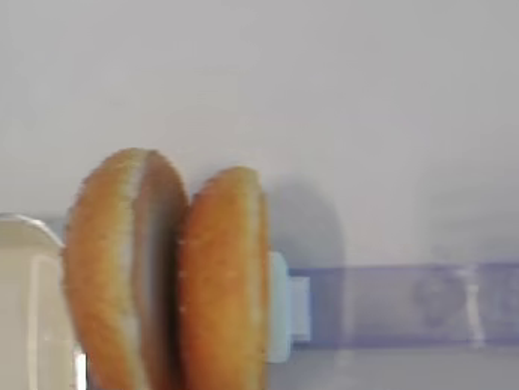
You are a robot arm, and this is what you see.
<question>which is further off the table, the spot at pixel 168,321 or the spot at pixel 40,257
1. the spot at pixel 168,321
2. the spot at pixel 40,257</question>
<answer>1</answer>
